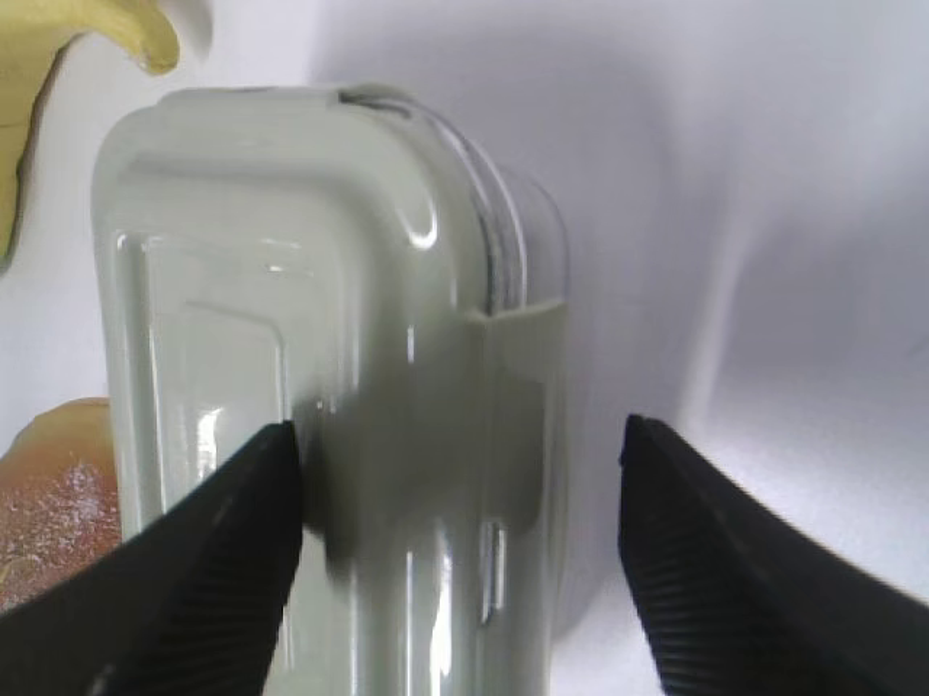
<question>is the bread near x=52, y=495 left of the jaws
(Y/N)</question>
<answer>Y</answer>
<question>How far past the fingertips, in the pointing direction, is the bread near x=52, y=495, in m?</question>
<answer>0.073 m</answer>
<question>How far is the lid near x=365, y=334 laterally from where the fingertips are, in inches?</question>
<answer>0.6 in to the left</answer>
